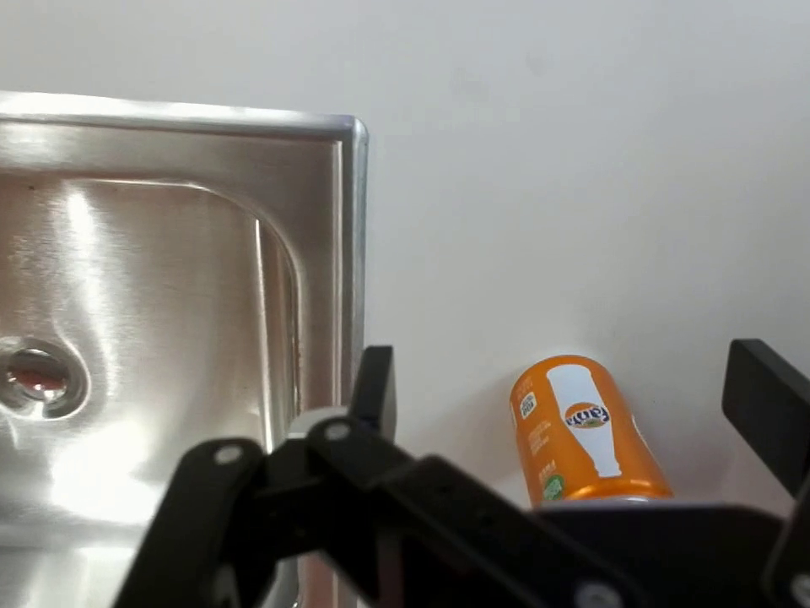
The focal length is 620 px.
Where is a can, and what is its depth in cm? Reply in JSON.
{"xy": [585, 431], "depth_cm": 26.2}
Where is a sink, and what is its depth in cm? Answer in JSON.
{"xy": [324, 271], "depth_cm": 29.2}
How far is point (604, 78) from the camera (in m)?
0.26
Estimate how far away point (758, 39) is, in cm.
25.7
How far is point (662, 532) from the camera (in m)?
0.09
